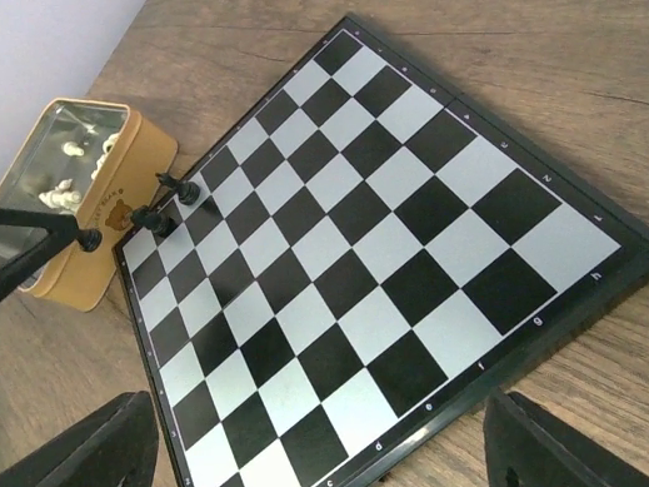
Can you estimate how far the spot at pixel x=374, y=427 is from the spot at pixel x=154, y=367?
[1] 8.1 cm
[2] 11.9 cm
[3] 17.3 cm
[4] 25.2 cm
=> [3] 17.3 cm
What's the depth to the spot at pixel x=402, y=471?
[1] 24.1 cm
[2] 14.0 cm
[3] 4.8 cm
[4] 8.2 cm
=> [1] 24.1 cm
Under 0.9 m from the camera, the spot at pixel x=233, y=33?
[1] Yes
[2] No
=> [1] Yes
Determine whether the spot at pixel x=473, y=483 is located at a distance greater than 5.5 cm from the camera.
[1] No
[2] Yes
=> [2] Yes
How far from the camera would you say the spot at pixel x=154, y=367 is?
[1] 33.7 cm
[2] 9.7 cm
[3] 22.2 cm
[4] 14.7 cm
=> [1] 33.7 cm
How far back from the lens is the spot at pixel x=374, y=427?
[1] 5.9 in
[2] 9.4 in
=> [2] 9.4 in
